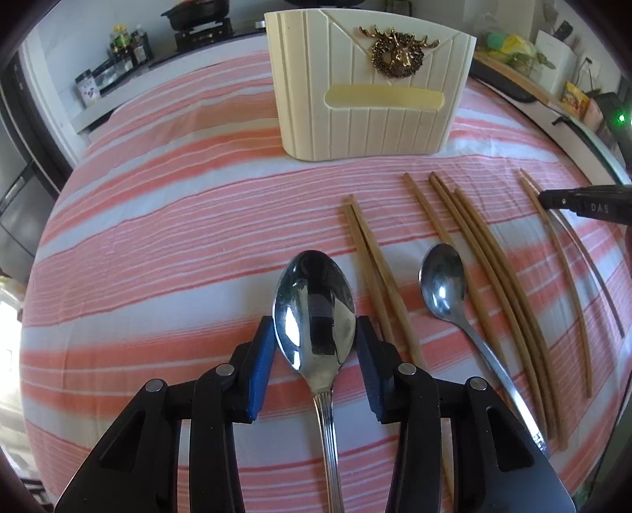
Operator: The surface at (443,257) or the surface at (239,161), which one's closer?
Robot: surface at (443,257)
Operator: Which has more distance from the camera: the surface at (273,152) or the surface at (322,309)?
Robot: surface at (273,152)
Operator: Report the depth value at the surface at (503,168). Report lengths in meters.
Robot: 0.192
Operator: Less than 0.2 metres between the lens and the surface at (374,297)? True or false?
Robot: true
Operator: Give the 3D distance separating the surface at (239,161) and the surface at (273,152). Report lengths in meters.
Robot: 0.030
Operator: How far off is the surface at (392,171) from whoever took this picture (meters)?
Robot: 0.181
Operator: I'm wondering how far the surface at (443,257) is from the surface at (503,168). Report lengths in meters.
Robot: 0.187
